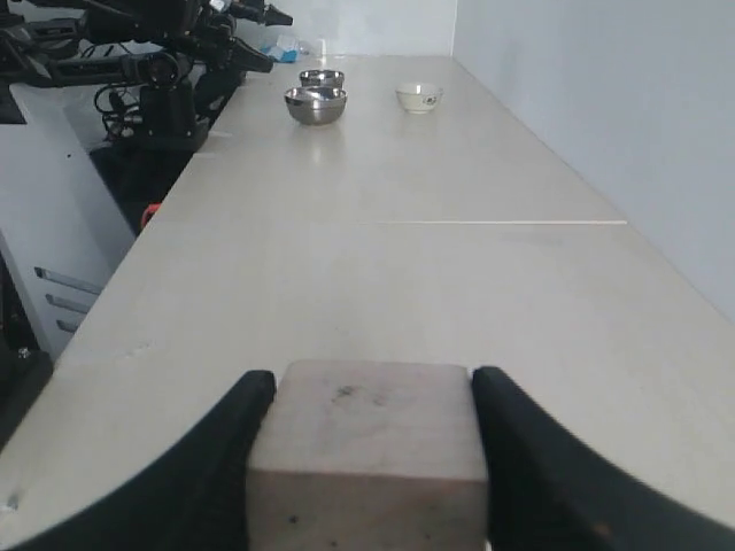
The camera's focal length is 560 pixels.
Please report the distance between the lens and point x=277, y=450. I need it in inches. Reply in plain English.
Point x=277, y=450 has a depth from the camera of 3.9 in.

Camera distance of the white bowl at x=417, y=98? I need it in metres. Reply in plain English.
The camera sees the white bowl at x=417, y=98 at a depth of 1.310 m.

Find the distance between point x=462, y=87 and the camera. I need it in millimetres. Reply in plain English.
Along the camera's viewing axis, point x=462, y=87 is 1542 mm out.

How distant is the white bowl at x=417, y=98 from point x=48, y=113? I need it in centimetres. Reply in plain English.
The straight-line distance between point x=48, y=113 and the white bowl at x=417, y=98 is 77.6 cm.

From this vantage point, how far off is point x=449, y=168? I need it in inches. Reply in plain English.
Point x=449, y=168 sits 39.6 in from the camera.

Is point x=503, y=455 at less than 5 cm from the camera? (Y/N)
N

